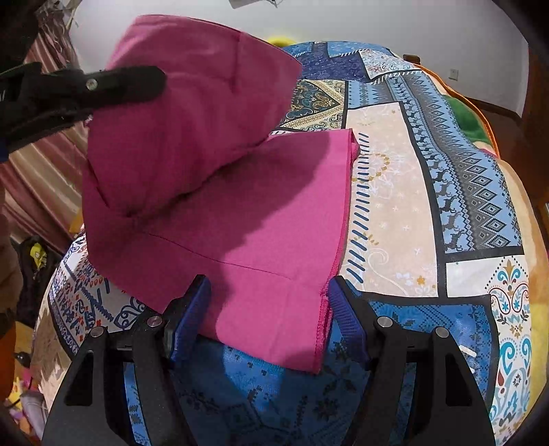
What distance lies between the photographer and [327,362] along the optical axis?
0.296 ft

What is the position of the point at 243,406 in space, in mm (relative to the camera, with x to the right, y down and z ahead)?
(-12, 83, 72)

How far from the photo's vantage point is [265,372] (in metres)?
0.086

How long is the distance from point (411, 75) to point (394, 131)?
20.5cm

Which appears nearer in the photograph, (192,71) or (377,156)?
(192,71)

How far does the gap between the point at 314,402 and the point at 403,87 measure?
45.9 centimetres

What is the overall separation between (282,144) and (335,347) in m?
0.204

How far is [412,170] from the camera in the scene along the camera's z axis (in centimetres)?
16.4

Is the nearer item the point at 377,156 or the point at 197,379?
the point at 197,379

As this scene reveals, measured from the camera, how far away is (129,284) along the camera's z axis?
0.109 metres

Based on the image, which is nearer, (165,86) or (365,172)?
(165,86)

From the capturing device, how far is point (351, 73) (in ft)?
1.233

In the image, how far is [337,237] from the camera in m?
0.146

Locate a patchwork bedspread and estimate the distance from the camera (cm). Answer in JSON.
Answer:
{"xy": [412, 206], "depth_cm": 14.9}

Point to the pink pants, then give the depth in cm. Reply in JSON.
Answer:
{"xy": [261, 220], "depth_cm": 15.8}

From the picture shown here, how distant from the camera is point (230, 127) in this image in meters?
0.127

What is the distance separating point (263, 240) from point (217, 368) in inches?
3.43

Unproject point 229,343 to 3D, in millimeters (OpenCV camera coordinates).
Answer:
(-19, 58, 94)

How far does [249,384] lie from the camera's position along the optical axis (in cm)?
8.1

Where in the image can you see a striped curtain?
(45, 165)
